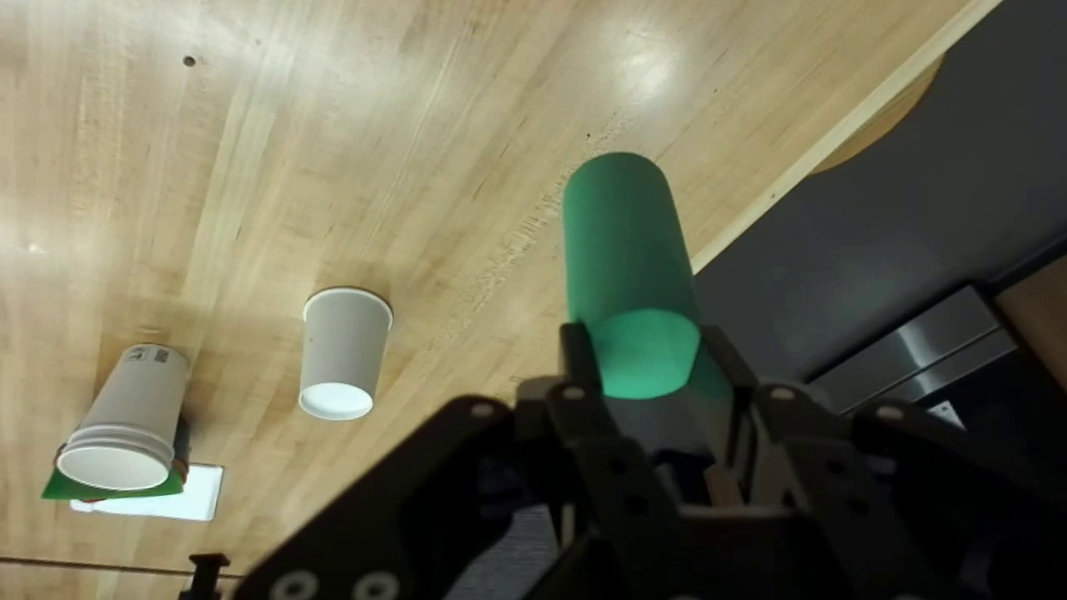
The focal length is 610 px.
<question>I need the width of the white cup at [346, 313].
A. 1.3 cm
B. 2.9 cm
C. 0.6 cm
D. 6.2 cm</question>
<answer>D</answer>
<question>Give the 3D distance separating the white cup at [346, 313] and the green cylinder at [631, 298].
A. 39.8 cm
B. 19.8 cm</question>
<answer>A</answer>
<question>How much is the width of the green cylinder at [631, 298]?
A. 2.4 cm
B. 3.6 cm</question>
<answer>B</answer>
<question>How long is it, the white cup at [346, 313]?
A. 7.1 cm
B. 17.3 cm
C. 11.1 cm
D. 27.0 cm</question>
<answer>C</answer>
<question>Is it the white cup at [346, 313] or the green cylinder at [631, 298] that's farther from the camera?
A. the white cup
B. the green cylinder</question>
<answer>A</answer>
